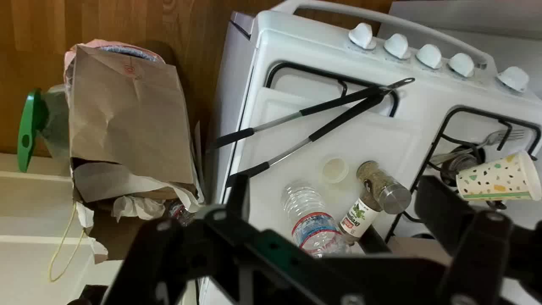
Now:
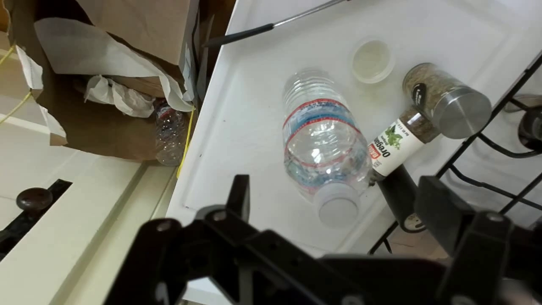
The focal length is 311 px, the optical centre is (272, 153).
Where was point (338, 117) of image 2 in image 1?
[326, 228]
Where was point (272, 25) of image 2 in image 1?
[267, 164]
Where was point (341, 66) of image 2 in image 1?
[315, 174]
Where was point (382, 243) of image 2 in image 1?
hidden
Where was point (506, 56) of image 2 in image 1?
[415, 146]
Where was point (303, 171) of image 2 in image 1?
hidden
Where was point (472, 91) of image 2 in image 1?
[398, 187]
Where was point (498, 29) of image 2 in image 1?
[405, 133]
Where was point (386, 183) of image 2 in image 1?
[361, 241]
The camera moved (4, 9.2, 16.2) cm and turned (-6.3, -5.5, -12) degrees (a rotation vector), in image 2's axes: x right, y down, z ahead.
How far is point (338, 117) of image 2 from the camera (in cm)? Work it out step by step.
Same point in image 1: (326, 228)
Lens distortion: small
Without the rotation = (326, 228) rotated by (6.3, 5.5, 12) degrees = (342, 206)
Disparity in y = 206 - 117 = 89 px
Pixels from centre = 206 - 153 = 53 px
Depth = (focal length * move down - pixels from centre * move ahead) / disparity = (311 * 9.2 - 53 * 16.2) / 89 = (2861.2 - 858.6) / 89 = 2002.6 / 89 = 22.5 cm
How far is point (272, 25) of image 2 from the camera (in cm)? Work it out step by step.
Same point in image 1: (267, 164)
Lens distortion: small
Without the rotation = (267, 164) rotated by (6.3, 5.5, 12) degrees = (298, 132)
Disparity in y = 132 - 25 = 107 px
Pixels from centre = 132 - 153 = -21 px
Depth = (focal length * move down - pixels from centre * move ahead) / disparity = (311 * 9.2 - (-21) * 16.2) / 107 = (2861.2 - (-340.2)) / 107 = 3201.4 / 107 = 29.9 cm
